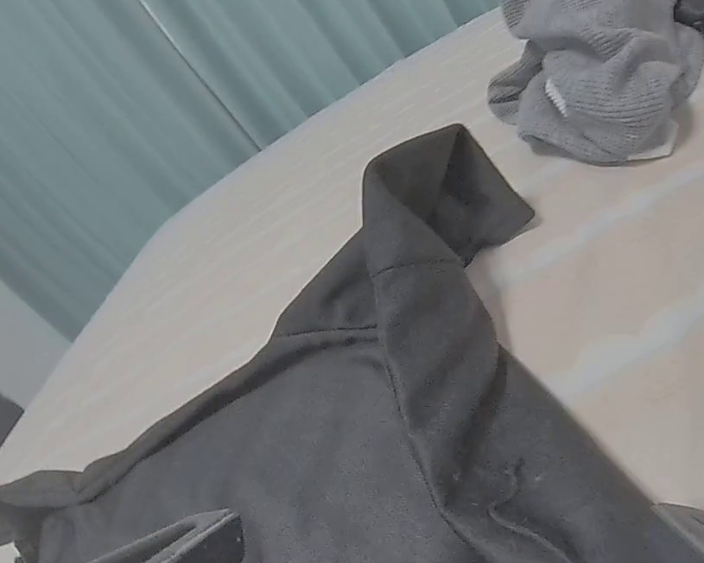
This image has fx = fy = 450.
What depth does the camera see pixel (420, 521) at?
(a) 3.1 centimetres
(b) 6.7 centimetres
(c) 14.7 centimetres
(c) 14.7 centimetres
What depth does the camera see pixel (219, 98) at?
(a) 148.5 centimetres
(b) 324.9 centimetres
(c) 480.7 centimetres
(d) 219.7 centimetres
(a) 148.5 centimetres
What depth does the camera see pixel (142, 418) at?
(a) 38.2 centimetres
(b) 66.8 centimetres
(a) 38.2 centimetres
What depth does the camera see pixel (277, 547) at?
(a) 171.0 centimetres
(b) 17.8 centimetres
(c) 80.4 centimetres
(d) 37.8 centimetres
(b) 17.8 centimetres
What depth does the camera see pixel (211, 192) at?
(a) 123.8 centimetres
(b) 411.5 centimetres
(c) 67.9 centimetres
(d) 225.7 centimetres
(a) 123.8 centimetres
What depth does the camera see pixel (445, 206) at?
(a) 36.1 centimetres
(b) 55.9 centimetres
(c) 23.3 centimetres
(c) 23.3 centimetres
